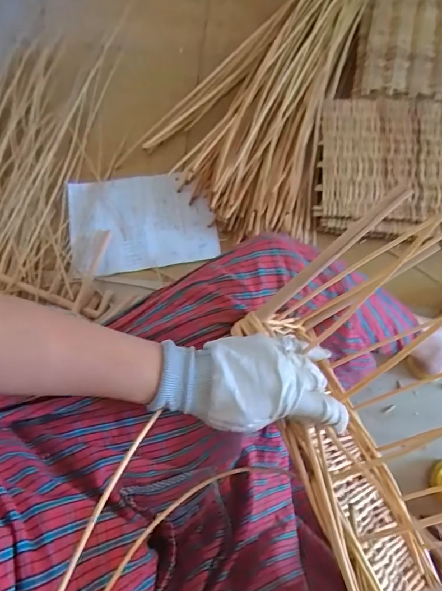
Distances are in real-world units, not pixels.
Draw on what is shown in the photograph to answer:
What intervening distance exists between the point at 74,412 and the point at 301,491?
0.485m

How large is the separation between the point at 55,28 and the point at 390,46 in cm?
73.4

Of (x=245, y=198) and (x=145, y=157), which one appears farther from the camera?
(x=145, y=157)

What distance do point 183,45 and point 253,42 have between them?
20.2 centimetres

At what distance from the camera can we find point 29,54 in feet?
3.244

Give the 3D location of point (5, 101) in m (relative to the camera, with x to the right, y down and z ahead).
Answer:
(-0.502, -0.449, 0.995)

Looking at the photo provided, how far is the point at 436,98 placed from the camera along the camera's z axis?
2.855 feet

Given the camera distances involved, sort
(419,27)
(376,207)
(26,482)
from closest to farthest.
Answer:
(26,482) → (376,207) → (419,27)

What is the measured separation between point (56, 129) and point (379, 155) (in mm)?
703

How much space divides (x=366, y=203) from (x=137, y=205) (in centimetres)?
48.8

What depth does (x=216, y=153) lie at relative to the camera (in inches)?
33.79

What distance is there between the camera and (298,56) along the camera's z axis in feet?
2.959

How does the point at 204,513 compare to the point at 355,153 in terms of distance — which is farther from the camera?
the point at 355,153

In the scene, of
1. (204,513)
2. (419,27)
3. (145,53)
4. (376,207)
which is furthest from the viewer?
(145,53)

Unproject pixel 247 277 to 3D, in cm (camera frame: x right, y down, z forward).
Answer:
(3.1, -2.0, 46.6)

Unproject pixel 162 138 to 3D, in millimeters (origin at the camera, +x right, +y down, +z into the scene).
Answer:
(-128, -346, 930)

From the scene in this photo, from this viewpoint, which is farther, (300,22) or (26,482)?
(300,22)

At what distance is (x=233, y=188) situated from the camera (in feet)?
2.756

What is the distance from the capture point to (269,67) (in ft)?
3.016

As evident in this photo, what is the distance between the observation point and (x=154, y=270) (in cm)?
87.3

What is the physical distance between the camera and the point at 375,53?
90.4cm

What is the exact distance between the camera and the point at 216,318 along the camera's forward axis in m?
0.457

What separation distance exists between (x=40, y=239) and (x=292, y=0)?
2.504 feet
